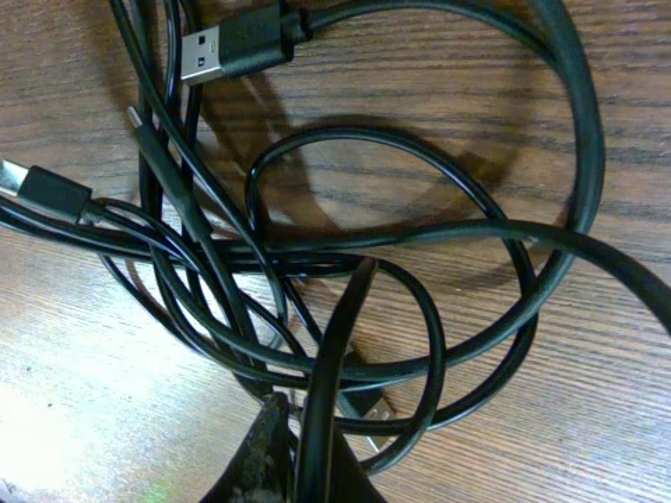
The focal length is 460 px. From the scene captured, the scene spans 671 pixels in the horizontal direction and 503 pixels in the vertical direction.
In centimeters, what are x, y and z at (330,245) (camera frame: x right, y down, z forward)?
(-0.2, -0.2, 12.8)

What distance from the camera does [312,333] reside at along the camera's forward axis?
0.143 m

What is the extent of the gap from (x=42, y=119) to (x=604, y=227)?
0.184 meters

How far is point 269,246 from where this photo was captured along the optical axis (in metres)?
0.134

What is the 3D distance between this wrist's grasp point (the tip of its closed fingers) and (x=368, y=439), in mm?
75

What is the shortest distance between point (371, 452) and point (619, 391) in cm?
8.2

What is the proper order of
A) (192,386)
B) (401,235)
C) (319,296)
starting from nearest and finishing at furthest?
(401,235), (319,296), (192,386)

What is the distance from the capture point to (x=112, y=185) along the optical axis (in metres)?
0.161

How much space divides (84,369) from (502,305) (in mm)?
208

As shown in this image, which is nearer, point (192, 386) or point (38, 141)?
point (38, 141)

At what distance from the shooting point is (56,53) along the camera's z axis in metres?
0.145

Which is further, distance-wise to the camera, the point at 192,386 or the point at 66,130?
the point at 192,386

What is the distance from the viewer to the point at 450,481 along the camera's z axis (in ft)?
0.504

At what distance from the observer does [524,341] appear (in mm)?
111

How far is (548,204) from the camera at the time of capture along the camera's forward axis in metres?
0.106

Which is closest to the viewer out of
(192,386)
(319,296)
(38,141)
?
(319,296)

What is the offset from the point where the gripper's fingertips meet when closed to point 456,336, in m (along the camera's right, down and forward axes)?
(0.041, -0.011, 0.035)

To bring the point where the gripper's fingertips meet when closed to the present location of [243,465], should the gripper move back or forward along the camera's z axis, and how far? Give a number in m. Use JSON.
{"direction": "back", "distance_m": 0.032}

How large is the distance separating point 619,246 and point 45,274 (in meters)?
0.223

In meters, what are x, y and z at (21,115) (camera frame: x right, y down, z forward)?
(-0.122, -0.053, 0.165)

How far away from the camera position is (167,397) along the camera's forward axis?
0.203 meters

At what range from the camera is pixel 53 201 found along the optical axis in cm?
12.0

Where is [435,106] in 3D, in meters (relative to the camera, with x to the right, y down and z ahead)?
(0.023, -0.034, 0.107)

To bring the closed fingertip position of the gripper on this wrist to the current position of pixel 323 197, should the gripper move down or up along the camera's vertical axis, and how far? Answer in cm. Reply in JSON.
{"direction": "up", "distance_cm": 5.0}

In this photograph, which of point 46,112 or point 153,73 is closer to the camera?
point 153,73

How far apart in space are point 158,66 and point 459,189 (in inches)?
3.69

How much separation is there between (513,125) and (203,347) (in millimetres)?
106
